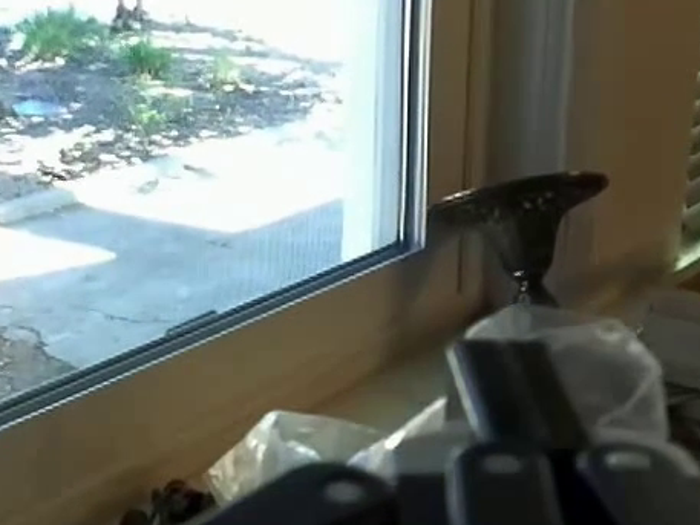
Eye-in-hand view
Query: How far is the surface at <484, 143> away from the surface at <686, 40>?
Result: Roughly 0.157 m
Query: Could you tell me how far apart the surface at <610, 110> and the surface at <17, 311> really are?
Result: Roughly 0.358 m
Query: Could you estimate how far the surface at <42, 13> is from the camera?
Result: Roughly 0.434 m
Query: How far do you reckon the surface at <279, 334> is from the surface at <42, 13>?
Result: Roughly 0.186 m
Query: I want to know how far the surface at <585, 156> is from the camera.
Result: Roughly 0.632 m
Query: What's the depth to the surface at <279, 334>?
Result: Roughly 0.533 m
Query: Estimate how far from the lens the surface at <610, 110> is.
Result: Roughly 0.642 m
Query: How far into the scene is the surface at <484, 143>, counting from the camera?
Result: Roughly 0.637 m
